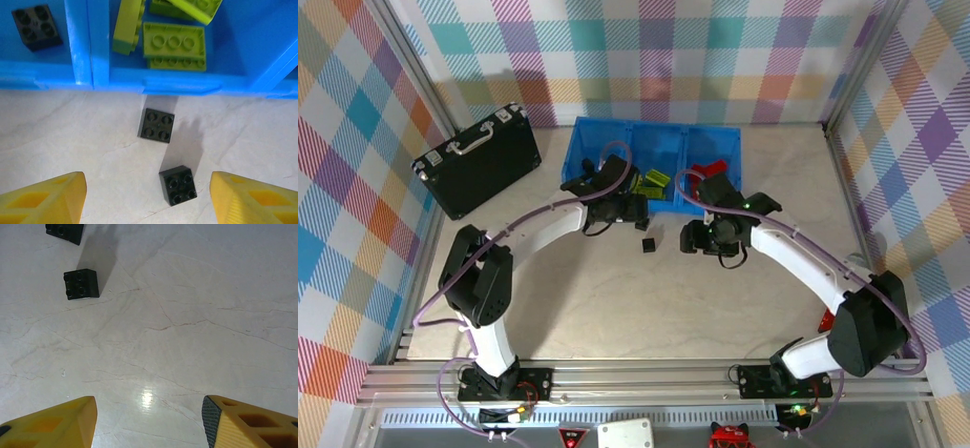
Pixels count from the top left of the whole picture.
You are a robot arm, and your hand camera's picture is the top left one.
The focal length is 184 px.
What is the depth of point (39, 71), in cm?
13.2
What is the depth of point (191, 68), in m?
0.19
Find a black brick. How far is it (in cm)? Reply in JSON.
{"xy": [36, 27], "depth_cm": 16.8}
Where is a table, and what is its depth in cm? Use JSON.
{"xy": [70, 135], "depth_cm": 18.6}
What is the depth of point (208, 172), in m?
0.22
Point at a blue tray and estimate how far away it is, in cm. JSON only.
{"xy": [116, 79], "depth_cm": 14.1}
